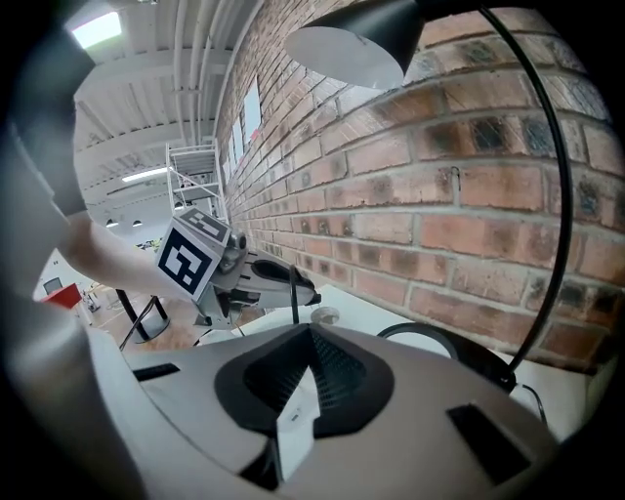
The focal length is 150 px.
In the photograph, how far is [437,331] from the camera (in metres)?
0.171

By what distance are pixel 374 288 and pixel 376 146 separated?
26.0 centimetres

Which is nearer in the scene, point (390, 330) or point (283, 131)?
point (390, 330)

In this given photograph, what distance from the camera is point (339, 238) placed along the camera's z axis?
1.069 feet

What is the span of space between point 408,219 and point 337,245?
0.552 feet

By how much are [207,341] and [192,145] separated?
133.56 inches

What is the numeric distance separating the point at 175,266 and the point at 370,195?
28.6cm

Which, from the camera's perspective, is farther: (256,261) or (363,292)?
(363,292)

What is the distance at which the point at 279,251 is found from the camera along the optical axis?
2.022 ft

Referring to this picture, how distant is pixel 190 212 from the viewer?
134 mm

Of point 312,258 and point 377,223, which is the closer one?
point 377,223

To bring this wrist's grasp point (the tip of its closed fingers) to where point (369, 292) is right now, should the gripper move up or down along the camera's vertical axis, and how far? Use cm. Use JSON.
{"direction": "down", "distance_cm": 3.9}

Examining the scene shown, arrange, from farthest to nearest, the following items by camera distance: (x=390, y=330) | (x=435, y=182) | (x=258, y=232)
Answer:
1. (x=258, y=232)
2. (x=390, y=330)
3. (x=435, y=182)

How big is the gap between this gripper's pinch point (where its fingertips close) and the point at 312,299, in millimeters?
94

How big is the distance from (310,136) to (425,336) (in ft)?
1.532

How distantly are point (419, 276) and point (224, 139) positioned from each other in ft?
5.812

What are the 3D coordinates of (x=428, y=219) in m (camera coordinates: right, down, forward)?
(0.163, -0.042, 0.174)

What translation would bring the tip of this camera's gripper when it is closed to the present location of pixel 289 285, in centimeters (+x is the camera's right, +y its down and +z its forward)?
(-2.1, -0.7, 7.3)

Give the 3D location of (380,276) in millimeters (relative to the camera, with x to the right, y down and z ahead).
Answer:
(131, 53, 264)

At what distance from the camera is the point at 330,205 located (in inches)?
12.56

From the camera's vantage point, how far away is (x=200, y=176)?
191.4cm

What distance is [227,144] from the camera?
103.5cm

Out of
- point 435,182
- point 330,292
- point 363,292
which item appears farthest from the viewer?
point 330,292

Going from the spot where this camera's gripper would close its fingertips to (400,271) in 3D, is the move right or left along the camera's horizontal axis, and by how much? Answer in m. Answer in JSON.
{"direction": "right", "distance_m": 0.159}

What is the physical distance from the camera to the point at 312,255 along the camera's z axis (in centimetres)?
43.0

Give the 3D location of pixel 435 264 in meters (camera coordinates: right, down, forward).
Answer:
(0.181, 0.022, 0.180)

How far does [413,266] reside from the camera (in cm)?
20.8
